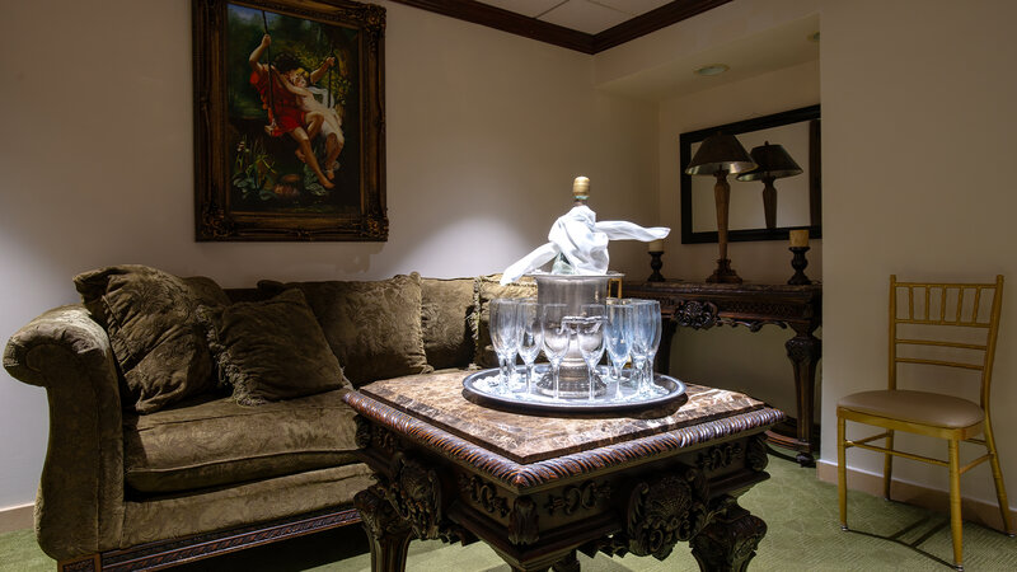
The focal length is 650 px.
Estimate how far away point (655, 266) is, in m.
4.223
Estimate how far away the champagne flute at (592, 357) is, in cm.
149.2
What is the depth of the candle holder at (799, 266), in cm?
329.9
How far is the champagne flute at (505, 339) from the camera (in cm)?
153.9
